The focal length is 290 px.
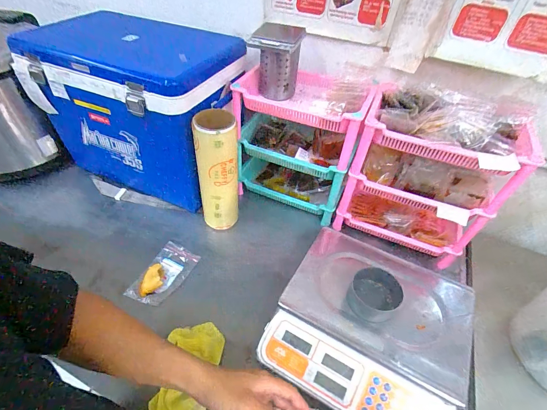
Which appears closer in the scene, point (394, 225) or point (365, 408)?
point (365, 408)

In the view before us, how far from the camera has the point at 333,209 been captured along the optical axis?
0.78 m

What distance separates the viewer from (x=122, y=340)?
38.0 centimetres

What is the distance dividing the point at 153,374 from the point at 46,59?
69.5 cm

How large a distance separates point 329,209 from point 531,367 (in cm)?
49.8

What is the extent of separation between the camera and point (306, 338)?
0.54 metres

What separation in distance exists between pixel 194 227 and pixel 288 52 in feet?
1.64

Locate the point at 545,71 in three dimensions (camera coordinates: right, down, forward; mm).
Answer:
(502, -247, 572)

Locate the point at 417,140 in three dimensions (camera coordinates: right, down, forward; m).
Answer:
(0.272, -0.123, 0.575)

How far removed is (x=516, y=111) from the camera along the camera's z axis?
0.60 metres

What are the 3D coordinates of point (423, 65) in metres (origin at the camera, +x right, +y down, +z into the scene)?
(0.330, -0.308, 0.670)

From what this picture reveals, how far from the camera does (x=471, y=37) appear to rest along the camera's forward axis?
2.020ft

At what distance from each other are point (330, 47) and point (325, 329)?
656mm

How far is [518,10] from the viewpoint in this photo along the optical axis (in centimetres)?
56.9

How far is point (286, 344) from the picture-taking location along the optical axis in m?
0.54

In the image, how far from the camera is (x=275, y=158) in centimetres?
76.4

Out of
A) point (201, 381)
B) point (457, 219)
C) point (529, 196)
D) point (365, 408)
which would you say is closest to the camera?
point (201, 381)

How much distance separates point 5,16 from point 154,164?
26.73 inches

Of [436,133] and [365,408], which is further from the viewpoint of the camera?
[436,133]

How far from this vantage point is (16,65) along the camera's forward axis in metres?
0.67

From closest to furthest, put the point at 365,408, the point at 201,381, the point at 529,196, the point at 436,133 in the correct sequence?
the point at 201,381 < the point at 365,408 < the point at 436,133 < the point at 529,196

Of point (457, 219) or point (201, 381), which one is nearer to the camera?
point (201, 381)

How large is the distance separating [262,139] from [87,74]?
1.413 feet
